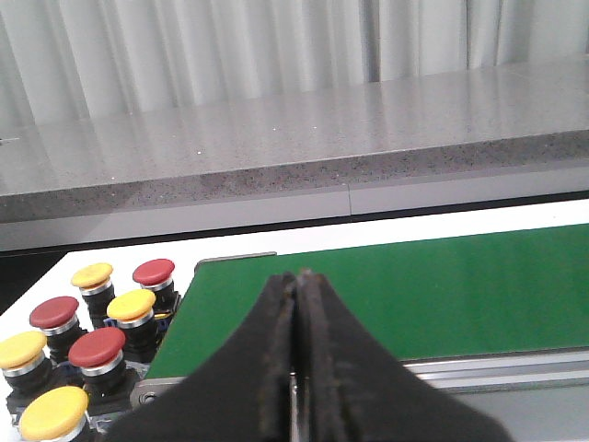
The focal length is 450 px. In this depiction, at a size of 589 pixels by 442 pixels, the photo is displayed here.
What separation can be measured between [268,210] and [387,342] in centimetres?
36.6

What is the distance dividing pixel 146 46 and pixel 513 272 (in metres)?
0.964

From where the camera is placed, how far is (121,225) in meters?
0.658

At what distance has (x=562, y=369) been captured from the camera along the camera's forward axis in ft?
0.874

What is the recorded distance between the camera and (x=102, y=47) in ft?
3.472

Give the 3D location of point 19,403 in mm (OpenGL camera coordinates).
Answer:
(-205, -151, -338)

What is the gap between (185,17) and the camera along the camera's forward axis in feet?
3.345

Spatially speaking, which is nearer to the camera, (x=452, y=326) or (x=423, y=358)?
(x=423, y=358)

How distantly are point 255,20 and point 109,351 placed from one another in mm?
865

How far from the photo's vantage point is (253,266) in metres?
0.409

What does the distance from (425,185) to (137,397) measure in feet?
1.459

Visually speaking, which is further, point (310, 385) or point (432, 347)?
point (432, 347)

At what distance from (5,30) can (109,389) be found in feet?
3.412

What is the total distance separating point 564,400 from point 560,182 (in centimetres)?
36.1

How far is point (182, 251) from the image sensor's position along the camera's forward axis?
0.613 m

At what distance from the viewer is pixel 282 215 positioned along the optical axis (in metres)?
0.639

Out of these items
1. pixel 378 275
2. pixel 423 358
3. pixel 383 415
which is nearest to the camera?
pixel 383 415

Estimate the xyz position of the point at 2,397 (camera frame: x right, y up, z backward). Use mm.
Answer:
(-256, -172, -396)

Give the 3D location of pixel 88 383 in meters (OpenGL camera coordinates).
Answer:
(-0.147, -0.130, -0.323)

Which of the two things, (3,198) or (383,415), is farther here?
(3,198)

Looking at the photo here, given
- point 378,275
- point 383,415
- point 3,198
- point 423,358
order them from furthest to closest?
point 3,198, point 378,275, point 423,358, point 383,415

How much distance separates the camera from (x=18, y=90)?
1110mm

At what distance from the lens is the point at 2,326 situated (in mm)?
503
